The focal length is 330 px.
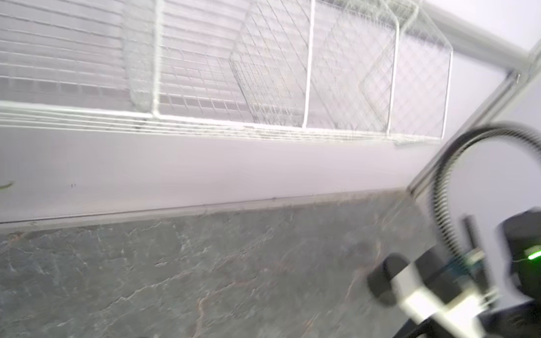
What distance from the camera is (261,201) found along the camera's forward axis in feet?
2.07

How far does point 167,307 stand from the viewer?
0.44 meters

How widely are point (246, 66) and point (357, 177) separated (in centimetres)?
40.0

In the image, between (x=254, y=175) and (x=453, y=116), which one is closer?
(x=254, y=175)

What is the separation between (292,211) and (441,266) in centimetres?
41.0

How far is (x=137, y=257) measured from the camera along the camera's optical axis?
1.552 ft

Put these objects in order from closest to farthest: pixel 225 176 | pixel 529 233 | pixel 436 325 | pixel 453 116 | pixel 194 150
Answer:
1. pixel 529 233
2. pixel 436 325
3. pixel 194 150
4. pixel 225 176
5. pixel 453 116

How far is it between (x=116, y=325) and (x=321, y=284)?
303 millimetres

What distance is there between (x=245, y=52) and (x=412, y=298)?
0.32 metres

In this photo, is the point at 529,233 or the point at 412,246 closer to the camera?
the point at 529,233

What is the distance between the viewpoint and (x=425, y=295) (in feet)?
0.81

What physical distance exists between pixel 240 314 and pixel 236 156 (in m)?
0.22

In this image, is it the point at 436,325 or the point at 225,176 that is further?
the point at 225,176

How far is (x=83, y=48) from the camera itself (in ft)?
1.16

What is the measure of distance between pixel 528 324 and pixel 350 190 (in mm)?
513

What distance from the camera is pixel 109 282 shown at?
17.27 inches

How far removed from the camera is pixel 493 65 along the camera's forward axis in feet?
2.08

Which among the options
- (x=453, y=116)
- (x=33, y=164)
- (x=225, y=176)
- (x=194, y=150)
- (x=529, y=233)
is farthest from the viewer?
(x=453, y=116)

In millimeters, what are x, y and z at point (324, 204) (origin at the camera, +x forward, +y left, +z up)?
(694, -119, -71)

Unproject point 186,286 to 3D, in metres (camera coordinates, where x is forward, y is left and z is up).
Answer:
(0.472, 0.112, -0.152)

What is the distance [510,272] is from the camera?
0.26m

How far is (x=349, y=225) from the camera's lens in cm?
68.4

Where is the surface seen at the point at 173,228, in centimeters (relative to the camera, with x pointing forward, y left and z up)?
(52.3, 14.3, -8.5)
